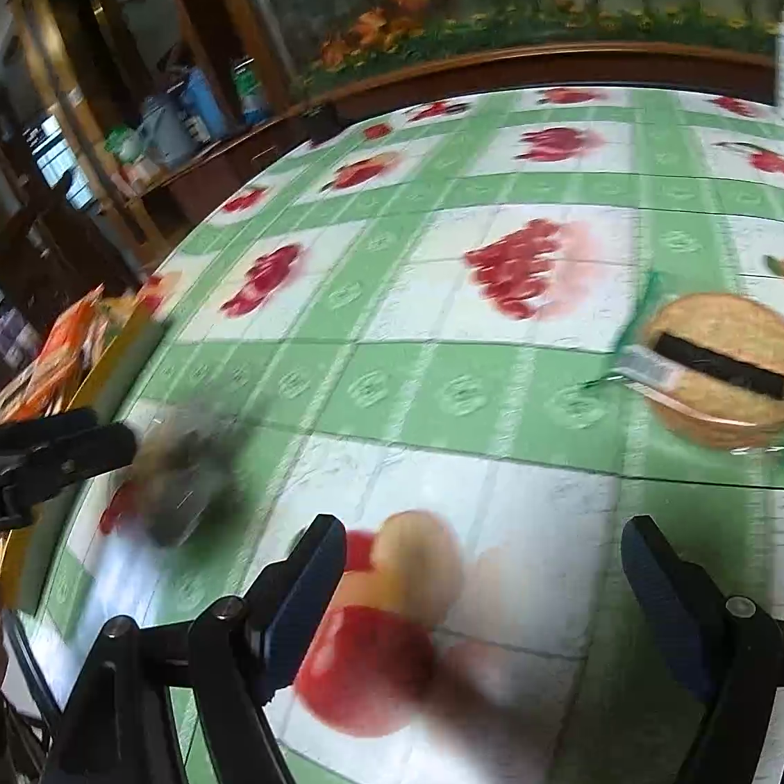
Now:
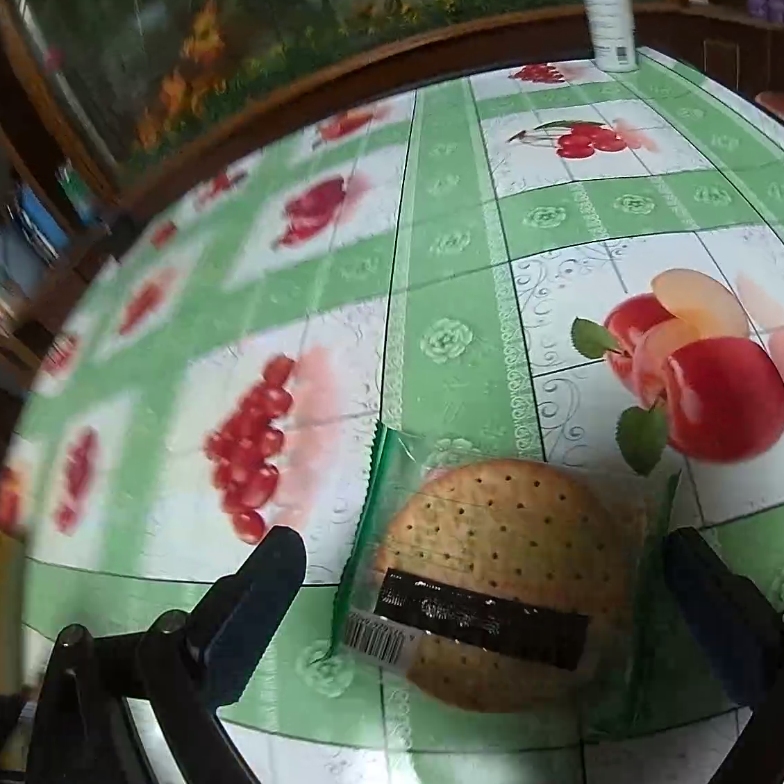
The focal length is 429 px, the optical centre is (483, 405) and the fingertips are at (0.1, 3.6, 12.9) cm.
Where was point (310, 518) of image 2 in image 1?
[576, 311]
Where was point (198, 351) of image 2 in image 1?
[445, 205]
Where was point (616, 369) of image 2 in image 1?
out of view
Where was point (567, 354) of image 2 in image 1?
[760, 269]
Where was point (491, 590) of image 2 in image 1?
[730, 352]
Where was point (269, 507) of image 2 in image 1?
[536, 299]
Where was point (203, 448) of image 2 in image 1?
[460, 259]
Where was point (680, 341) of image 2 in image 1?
out of view
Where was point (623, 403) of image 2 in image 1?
out of view
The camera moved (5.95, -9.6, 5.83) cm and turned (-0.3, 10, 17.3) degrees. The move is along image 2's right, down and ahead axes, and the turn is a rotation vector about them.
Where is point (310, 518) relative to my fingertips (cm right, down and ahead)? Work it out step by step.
Match in image 1: (576, 311)
Lens distortion: significant, but it mostly cancels in the depth
Without the rotation = (576, 311) rotated by (0.3, -10, -17.3) degrees = (469, 298)
Disparity in y = 298 - 518 = -220 px
Pixels from centre = 298 - 405 = -107 px
Depth = (focal length * move down - pixels from centre * move ahead) / disparity = (429 * (-9.6) - (-107) * 5.83) / (-220) = (-4118.4 - (-623.81)) / (-220) = -3494.59 / (-220) = 15.9 cm
Right of the camera ≈ -7.0 cm
Down from the camera ≈ 4.6 cm
Offset = (right, down, depth) - fingertips = (-7.0, 4.6, 15.9) - (0.1, 3.6, 12.9) = (-7.1, 1.0, 3.0) cm
Between the fingers? no
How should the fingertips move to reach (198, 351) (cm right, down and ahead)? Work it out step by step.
Match in image 1: (445, 205)
Lens distortion: too large to triangulate
Depth by eye ≈ 22.7 cm
Right of the camera ≈ -18.0 cm
Down from the camera ≈ -3.4 cm
Offset = (right, down, depth) - fingertips = (-18.0, -3.4, 22.7) - (0.1, 3.6, 12.9) = (-18.1, -7.0, 9.8) cm
Between the fingers? no
